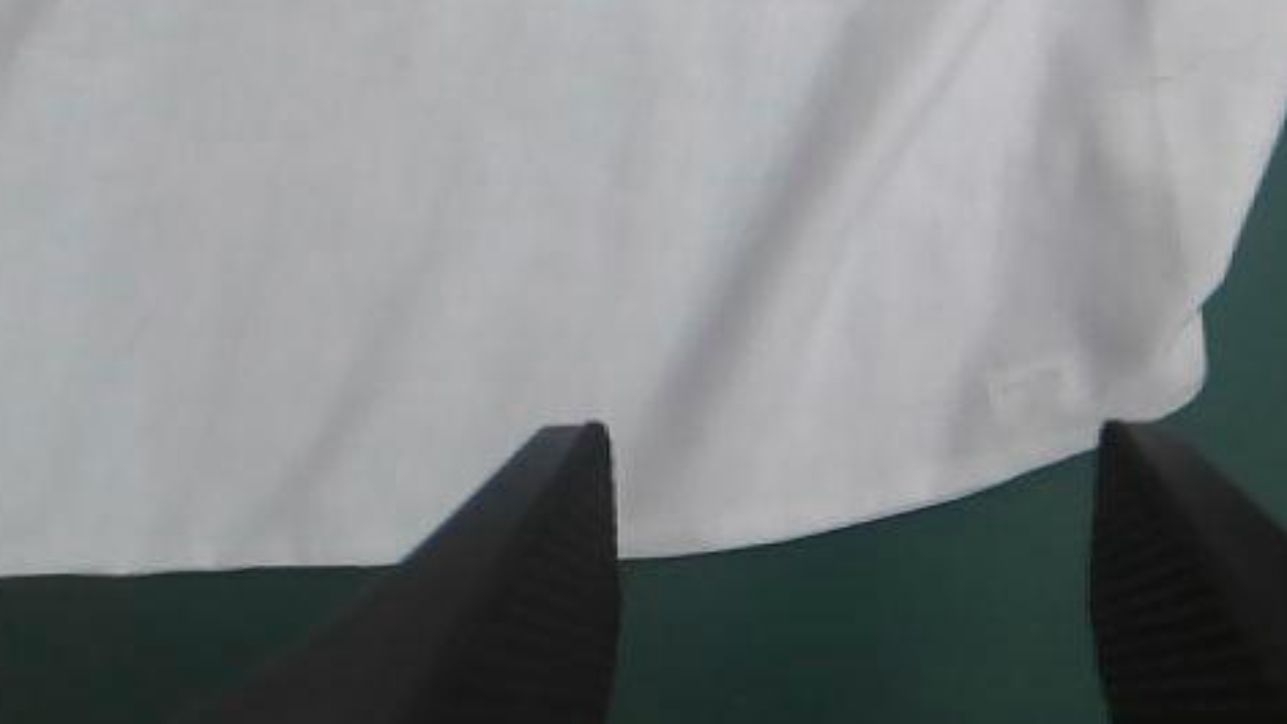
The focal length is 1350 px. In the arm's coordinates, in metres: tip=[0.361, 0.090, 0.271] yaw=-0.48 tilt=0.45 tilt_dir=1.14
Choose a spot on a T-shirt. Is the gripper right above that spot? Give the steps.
T-shirt: at (728, 17)
Where the gripper would land: (849, 378)
Error right in the image ≈ -0.030 m
Error up in the image ≈ 0.084 m
Image right, in the arm's axes = (cos(yaw), sin(yaw)) = (cos(-0.48), sin(-0.48)) = (0.887, -0.462)
Image up, in the arm's axes = (-sin(yaw), cos(yaw)) = (0.462, 0.887)
Move = error right × image right + error up × image up = -0.030 × (0.887, -0.462) + 0.084 × (0.462, 0.887) = (0.012, 0.088) m
Goal = tip + move = (0.361, 0.090) + (0.012, 0.088) = (0.373, 0.178) m
Length of the move = √(0.012² + 0.088²) = 0.089 m
Lined up (within 0.02 m)? 0.089 ≥ 0.02, so no
